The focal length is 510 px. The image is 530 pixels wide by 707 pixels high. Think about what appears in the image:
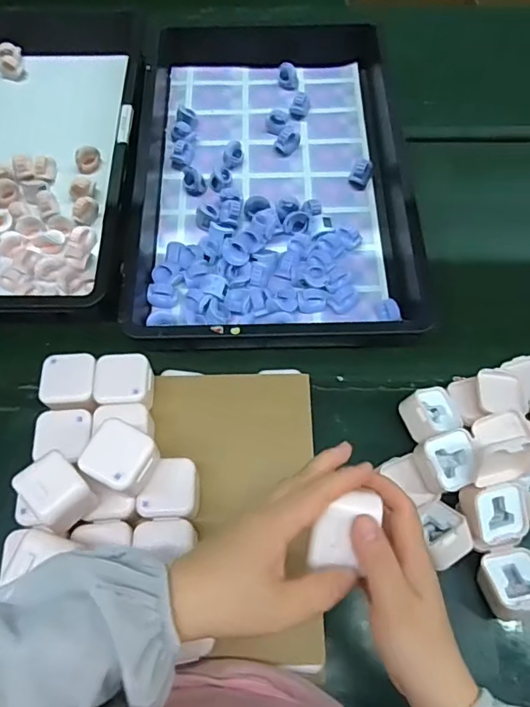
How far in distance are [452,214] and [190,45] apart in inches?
18.87

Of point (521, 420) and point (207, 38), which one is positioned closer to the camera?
point (521, 420)

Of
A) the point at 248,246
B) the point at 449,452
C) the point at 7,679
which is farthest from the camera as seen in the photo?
the point at 248,246

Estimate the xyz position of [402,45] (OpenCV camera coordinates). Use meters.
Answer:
(0.239, -0.535, 0.891)

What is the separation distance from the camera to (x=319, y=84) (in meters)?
0.838

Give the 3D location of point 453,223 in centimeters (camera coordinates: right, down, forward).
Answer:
(27.6, -19.0, 75.0)

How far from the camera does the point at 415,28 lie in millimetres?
908

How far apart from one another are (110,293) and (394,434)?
0.365 meters

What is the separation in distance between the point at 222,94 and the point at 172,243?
0.321m

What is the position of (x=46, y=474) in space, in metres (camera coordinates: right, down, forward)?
(-0.181, 0.101, 0.425)

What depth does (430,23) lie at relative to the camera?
2.981 ft

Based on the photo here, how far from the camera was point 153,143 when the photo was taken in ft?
2.514

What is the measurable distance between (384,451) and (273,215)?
343mm

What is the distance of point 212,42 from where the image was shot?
0.796 meters

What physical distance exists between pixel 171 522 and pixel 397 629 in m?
0.234

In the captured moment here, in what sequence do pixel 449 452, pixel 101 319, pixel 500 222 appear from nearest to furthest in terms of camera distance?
1. pixel 449 452
2. pixel 101 319
3. pixel 500 222

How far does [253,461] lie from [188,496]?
0.070 metres

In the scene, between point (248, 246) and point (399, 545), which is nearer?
point (399, 545)

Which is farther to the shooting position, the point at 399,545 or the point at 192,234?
the point at 192,234

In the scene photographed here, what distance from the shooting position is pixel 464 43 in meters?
0.872

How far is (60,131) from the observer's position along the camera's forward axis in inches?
34.57

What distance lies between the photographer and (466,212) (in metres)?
0.754

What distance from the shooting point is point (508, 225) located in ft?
2.476
